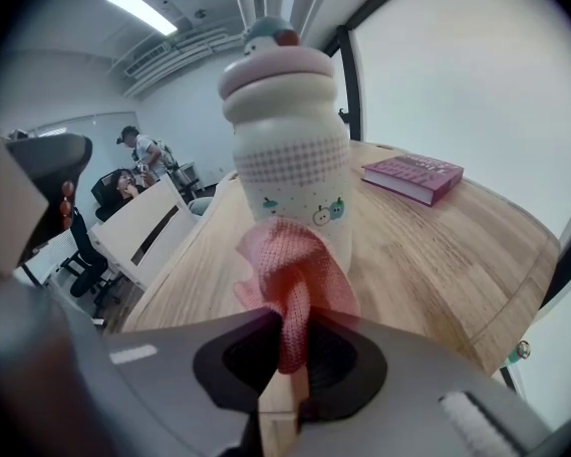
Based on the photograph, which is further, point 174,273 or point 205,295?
point 174,273

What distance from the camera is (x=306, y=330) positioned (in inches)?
3.20

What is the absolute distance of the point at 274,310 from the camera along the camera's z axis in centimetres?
8.9

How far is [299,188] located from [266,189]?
0.017 meters

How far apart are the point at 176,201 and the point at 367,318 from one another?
0.637m

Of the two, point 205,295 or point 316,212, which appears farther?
point 205,295

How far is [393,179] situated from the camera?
0.231m

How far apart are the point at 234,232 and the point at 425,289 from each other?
266 mm

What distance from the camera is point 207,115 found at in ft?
8.246

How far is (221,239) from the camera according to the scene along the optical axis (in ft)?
0.801

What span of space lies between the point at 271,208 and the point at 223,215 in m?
0.250

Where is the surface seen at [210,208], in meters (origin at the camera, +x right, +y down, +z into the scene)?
(-0.196, -0.052, 0.374)

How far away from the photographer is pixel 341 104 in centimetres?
140.6

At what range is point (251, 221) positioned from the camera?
0.879 ft

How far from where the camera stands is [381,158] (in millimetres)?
424

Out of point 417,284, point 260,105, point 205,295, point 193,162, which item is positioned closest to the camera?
point 260,105

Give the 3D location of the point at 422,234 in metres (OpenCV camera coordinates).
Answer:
(0.173, 0.007, 0.148)

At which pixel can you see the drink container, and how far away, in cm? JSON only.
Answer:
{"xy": [287, 158], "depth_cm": 6.6}
